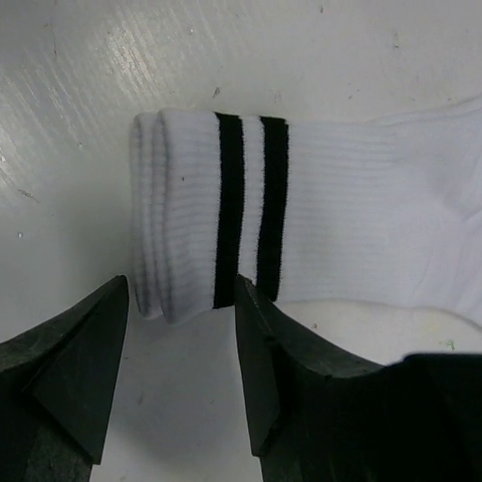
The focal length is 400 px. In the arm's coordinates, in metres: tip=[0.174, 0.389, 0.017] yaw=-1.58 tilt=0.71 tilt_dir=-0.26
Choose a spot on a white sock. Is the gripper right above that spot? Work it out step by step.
White sock: pixel (383, 211)
Where the gripper would land: (179, 286)
Offset right in the image ≈ 0.090 m
Offset up in the image ≈ 0.026 m
Image right, in the arm's axes = (cos(yaw), sin(yaw)) = (cos(-1.58), sin(-1.58)) = (-0.009, -1.000)
Image up, in the arm's axes = (-sin(yaw), cos(yaw)) = (1.000, -0.009)
Move = offset right · image right + offset up · image up = 0.090 · (-0.009, -1.000) + 0.026 · (1.000, -0.009) = (0.025, -0.090) m
New position = tip + move = (0.174, 0.389) + (0.025, -0.090) = (0.199, 0.299) m
Distance to move = √(0.025² + (-0.090)²) = 0.093 m
Lined up (within 0.02 m)? 0.093 ≥ 0.02, so no
